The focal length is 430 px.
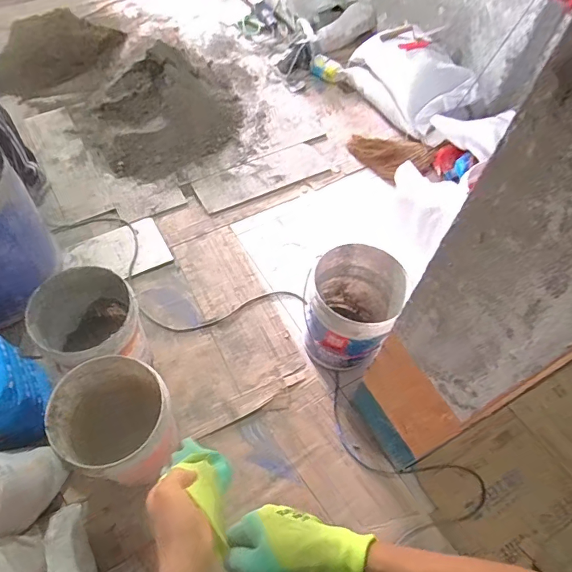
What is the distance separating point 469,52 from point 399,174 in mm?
1226

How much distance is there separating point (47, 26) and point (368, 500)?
252.1 centimetres

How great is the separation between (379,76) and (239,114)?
654 millimetres

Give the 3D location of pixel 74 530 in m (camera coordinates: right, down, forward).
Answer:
(-0.593, 0.687, 1.119)

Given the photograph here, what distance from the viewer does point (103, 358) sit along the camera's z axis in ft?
3.748

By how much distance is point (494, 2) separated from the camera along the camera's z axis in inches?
72.89

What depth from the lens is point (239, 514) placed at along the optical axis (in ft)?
4.020

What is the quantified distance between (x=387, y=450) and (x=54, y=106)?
206.1cm

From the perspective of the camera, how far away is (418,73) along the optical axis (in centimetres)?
194.1

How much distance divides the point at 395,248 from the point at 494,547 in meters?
0.900

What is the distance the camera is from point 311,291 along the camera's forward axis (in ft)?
4.338

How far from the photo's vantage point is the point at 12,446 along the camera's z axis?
45.87 inches

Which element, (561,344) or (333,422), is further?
(333,422)

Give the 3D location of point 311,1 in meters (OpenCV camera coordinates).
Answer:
(0.118, -1.418, 2.347)

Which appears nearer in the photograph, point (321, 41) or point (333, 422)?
point (333, 422)

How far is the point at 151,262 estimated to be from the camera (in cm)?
168.1

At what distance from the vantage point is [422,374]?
980 millimetres

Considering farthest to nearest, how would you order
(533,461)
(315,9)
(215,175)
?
(315,9) → (215,175) → (533,461)

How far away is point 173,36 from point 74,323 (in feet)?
5.744

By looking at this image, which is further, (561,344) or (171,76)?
(171,76)

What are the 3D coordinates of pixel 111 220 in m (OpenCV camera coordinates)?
(-0.717, -0.262, 1.765)

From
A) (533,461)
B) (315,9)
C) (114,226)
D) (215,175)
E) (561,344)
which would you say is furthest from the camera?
(315,9)

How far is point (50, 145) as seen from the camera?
1.945 metres
